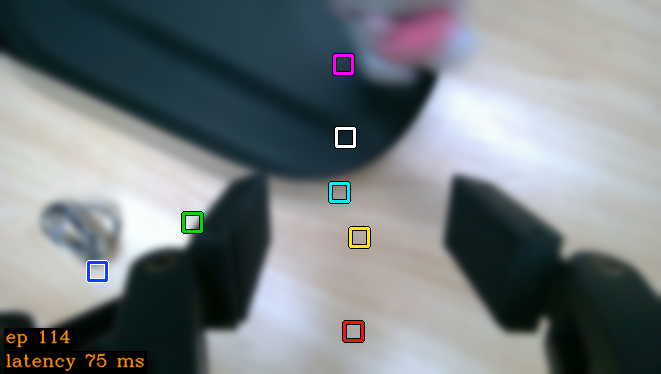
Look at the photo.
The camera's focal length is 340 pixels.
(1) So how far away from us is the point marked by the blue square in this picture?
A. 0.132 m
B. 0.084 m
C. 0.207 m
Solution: C
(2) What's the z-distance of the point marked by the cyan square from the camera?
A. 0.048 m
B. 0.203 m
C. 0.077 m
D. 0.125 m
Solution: B
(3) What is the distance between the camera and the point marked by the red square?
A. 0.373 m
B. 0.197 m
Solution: B
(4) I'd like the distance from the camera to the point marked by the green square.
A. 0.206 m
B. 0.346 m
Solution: A
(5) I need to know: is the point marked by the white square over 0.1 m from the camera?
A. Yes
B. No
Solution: A
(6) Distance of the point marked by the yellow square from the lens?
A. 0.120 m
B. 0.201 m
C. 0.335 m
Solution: B
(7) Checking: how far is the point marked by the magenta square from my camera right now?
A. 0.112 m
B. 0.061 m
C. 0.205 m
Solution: C
